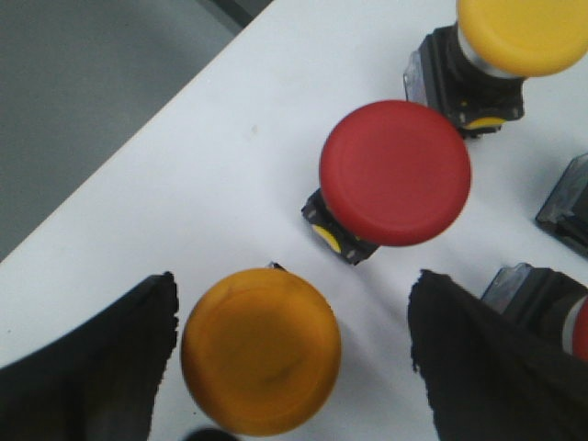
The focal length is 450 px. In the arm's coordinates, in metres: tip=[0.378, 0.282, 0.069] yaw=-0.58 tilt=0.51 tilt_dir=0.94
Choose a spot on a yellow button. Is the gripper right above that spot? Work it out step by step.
Yellow button: pixel (262, 340)
Where the gripper would land: (293, 330)
Error right in the image ≈ -0.008 m
Error up in the image ≈ 0.000 m
Image right, in the arm's axes = (cos(yaw), sin(yaw)) = (cos(-0.58), sin(-0.58)) = (0.836, -0.548)
Image up, in the arm's axes = (-sin(yaw), cos(yaw)) = (0.548, 0.836)
Move = error right × image right + error up × image up = -0.008 × (0.836, -0.548) + 0.000 × (0.548, 0.836) = (-0.007, 0.004) m
Goal = tip + move = (0.378, 0.282) + (-0.007, 0.004) = (0.371, 0.286) m
Distance to move = √((-0.007)² + 0.004²) = 0.008 m
Lined up (within 0.02 m)? 0.008 < 0.02, so yes
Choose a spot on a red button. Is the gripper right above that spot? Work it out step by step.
Red button: pixel (397, 174)
Where the gripper would land: (293, 330)
Error right in the image ≈ 0.024 m
Error up in the image ≈ 0.040 m
Image right, in the arm's axes = (cos(yaw), sin(yaw)) = (cos(-0.58), sin(-0.58)) = (0.836, -0.548)
Image up, in the arm's axes = (-sin(yaw), cos(yaw)) = (0.548, 0.836)
Move = error right × image right + error up × image up = 0.024 × (0.836, -0.548) + 0.040 × (0.548, 0.836) = (0.042, 0.020) m
Goal = tip + move = (0.378, 0.282) + (0.042, 0.020) = (0.420, 0.302) m
Distance to move = √(0.042² + 0.020²) = 0.047 m
Lined up (within 0.02 m)? 0.047 ≥ 0.02, so no
